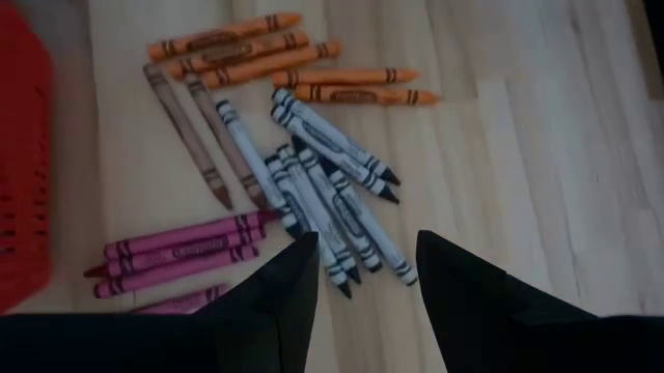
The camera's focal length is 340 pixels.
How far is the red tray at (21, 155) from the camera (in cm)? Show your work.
Physical size ~ 12.5 cm
Edges: (26, 23), (26, 297)
Apparent size = 297 - 23 = 274 px
Distance from the camera = focal length * physical size / apparent size = 340 * 12.5 / 274 = 15.5 cm
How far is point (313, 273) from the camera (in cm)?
9.2
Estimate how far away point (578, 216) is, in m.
0.226
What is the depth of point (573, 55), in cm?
24.2
